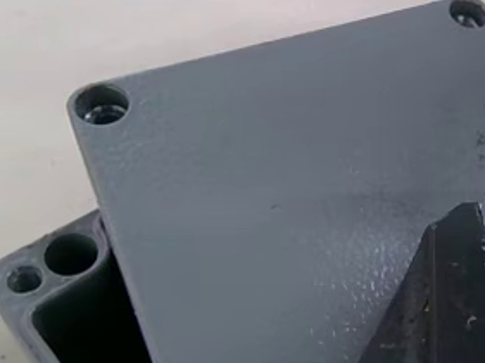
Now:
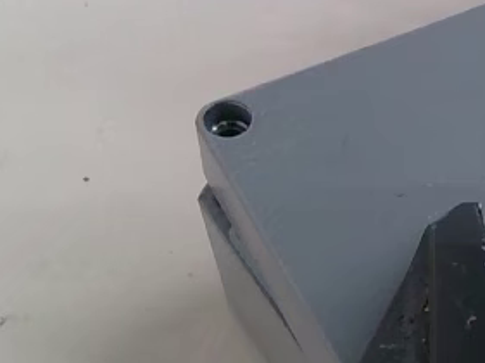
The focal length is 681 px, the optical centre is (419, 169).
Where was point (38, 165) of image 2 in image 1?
out of view
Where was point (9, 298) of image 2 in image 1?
out of view
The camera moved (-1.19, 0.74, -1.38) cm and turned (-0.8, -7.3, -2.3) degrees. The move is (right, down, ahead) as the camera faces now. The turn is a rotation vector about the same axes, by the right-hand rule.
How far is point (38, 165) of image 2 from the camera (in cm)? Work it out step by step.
Match in image 1: out of view, so can't triangulate
Depth by eye ≈ 16.1 cm
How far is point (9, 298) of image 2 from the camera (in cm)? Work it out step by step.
Match in image 1: out of view, so can't triangulate
Depth by eye ≈ 14.2 cm
